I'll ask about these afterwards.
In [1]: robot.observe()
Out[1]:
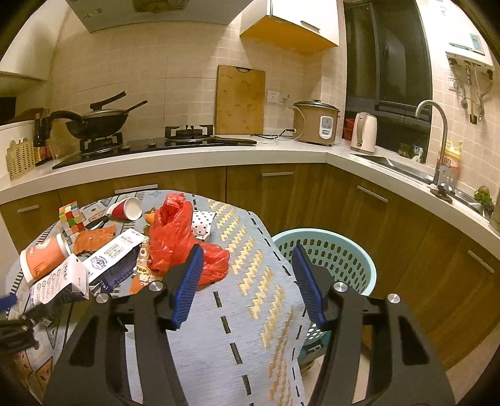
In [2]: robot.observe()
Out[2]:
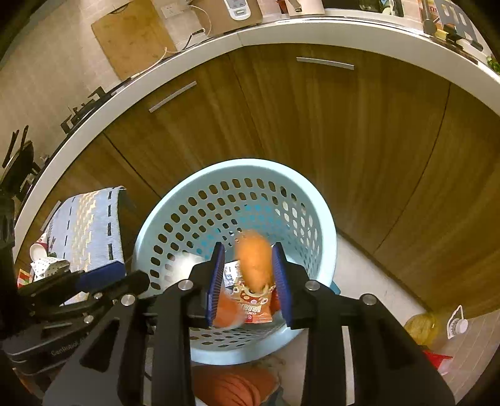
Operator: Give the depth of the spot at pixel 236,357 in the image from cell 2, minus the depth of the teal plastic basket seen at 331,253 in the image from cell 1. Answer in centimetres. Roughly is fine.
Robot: -36
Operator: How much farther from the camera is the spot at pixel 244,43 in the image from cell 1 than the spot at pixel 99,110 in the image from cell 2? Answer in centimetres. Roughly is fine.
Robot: 60
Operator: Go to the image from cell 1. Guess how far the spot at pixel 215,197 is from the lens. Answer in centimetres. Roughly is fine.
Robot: 65
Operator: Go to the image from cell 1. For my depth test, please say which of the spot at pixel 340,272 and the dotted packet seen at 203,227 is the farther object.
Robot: spot at pixel 340,272
